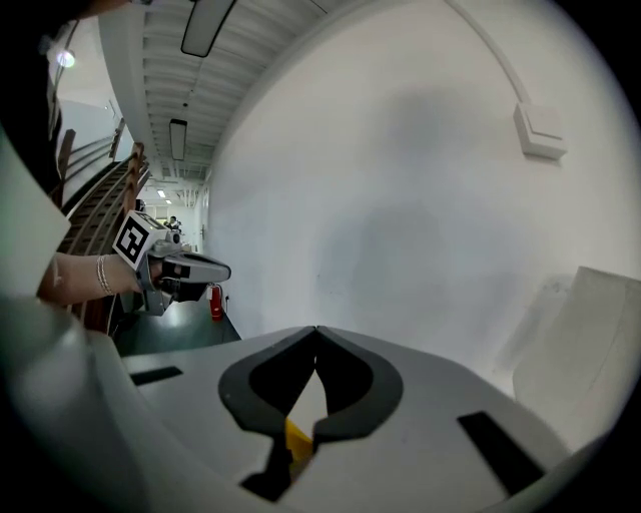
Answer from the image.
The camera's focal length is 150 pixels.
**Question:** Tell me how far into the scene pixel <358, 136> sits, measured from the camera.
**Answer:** 33.4 cm.

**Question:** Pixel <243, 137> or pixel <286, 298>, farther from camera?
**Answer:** Pixel <243, 137>.

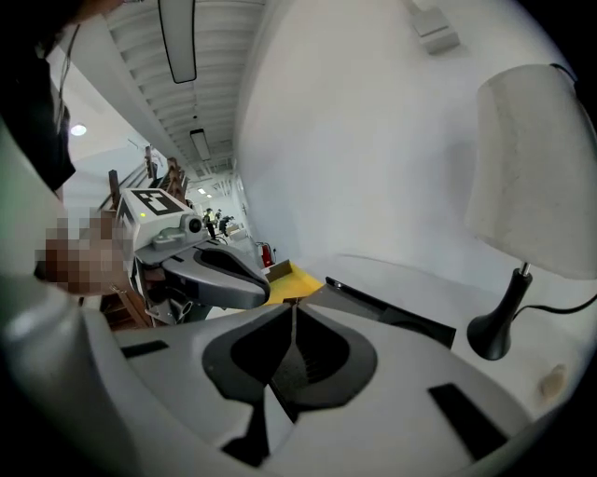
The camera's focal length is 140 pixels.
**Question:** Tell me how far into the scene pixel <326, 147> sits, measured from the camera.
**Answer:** 50.4 cm.

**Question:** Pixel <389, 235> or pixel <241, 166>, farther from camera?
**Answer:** Pixel <241, 166>.

